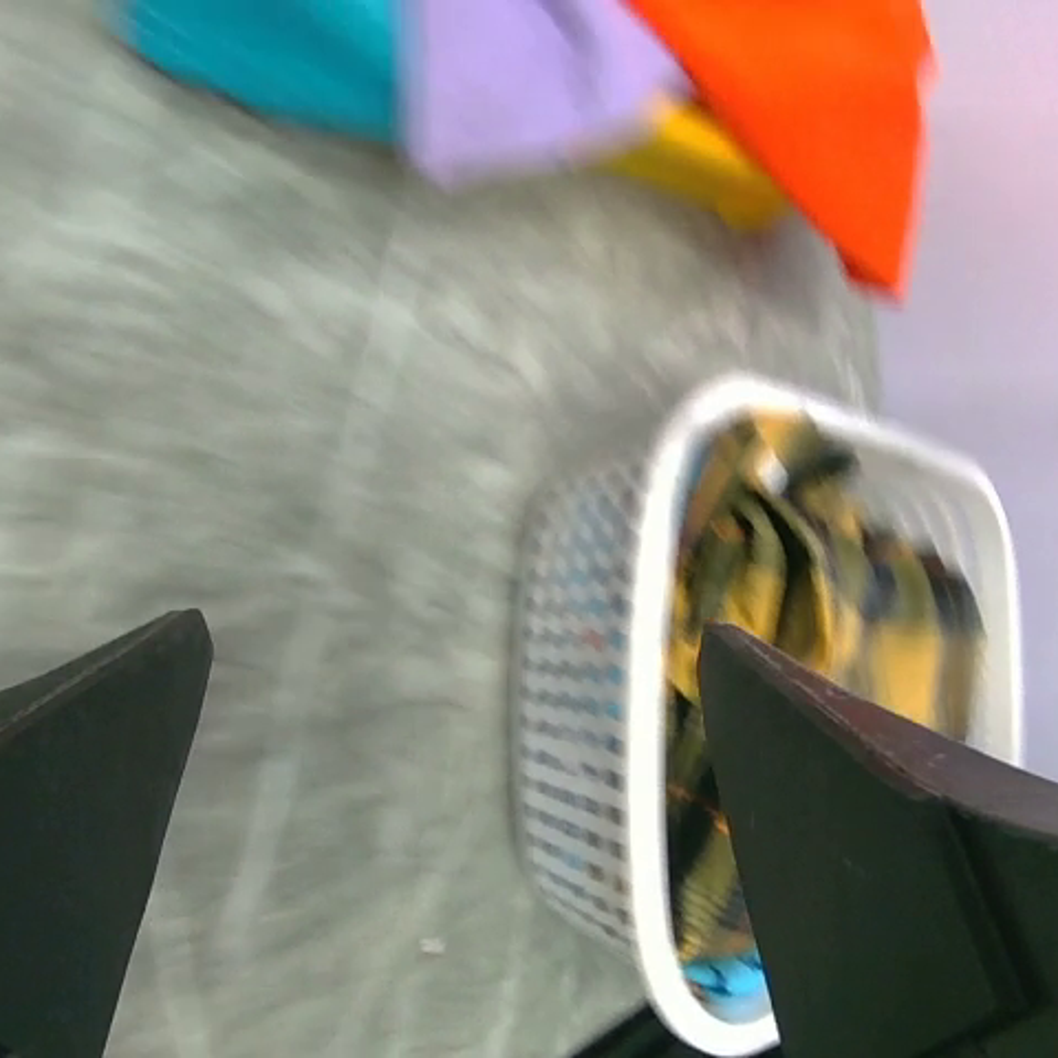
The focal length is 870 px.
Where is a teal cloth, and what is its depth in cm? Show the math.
Position in the image: (300, 60)
Edge pixels: (166, 71), (395, 71)
Apparent size = 395 - 166 = 229 px
Real size ≈ 6.8 cm
Depth = focal length · real size / apparent size = 870 · 6.8 / 229 = 25.8 cm
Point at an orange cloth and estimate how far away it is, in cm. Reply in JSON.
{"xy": [810, 82], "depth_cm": 36.8}
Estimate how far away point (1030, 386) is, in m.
0.552
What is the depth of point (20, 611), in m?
0.232
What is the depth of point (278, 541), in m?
0.285
